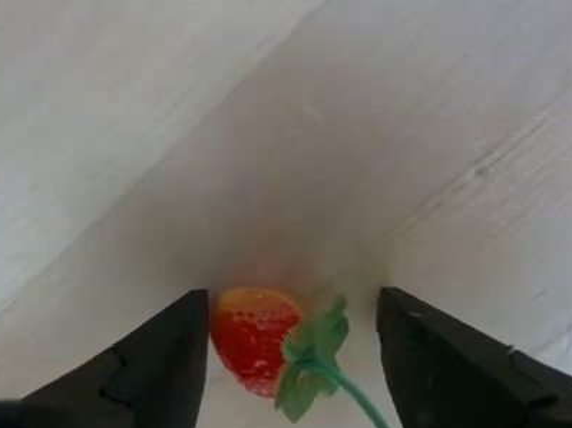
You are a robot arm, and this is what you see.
Query: Set the gripper width for the red strawberry at pixel (257,314): how wide is it?
Result: 1.6 cm.
